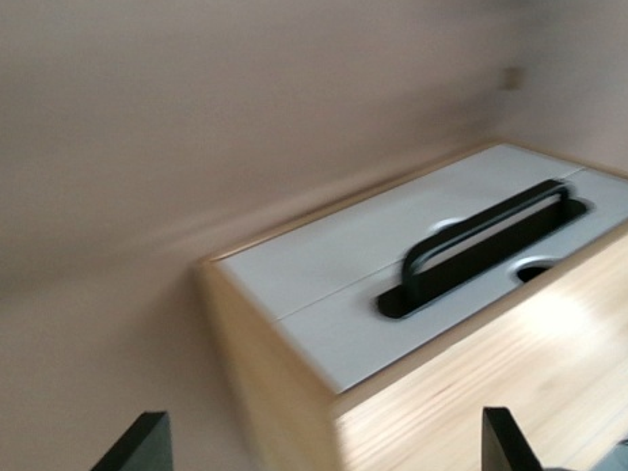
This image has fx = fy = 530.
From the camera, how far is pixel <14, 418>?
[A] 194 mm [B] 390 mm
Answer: [B]
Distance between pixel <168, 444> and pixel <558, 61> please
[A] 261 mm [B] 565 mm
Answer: [B]
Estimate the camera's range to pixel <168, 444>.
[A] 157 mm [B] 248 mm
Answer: [A]
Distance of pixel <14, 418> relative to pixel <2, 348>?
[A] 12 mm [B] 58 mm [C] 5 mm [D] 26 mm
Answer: [B]
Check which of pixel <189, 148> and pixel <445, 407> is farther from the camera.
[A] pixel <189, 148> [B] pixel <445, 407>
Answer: [A]
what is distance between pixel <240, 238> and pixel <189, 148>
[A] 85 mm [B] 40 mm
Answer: [A]
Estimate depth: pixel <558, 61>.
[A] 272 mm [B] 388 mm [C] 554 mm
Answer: [C]
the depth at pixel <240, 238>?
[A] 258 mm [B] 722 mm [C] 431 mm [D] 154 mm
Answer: [C]
